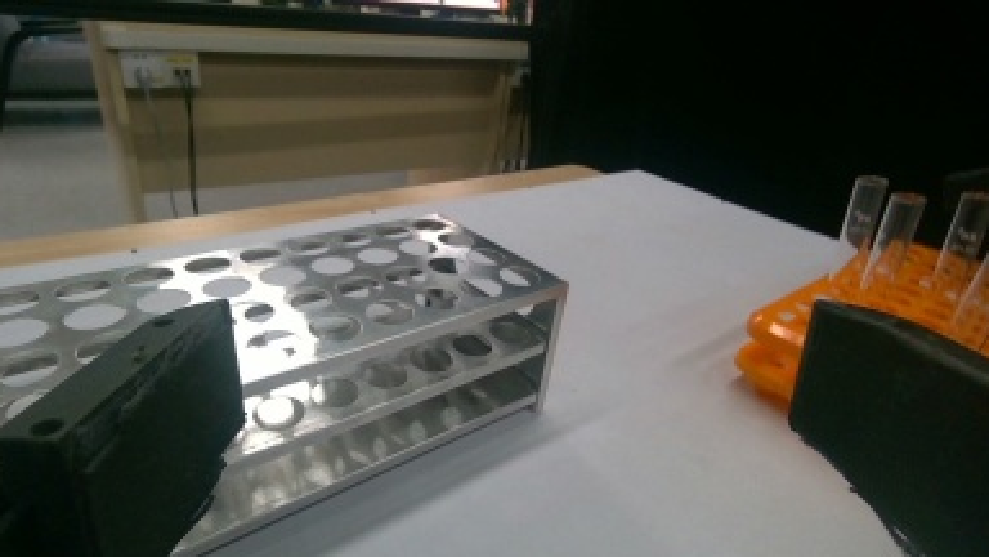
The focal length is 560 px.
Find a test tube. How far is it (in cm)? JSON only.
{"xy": [905, 207], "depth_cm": 28.3}
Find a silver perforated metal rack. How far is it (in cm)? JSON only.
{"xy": [400, 315], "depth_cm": 22.0}
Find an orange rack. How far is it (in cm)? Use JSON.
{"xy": [768, 354], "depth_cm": 30.7}
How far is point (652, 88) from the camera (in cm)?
143.6
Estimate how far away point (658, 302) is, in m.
0.413
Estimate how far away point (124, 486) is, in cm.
6.1
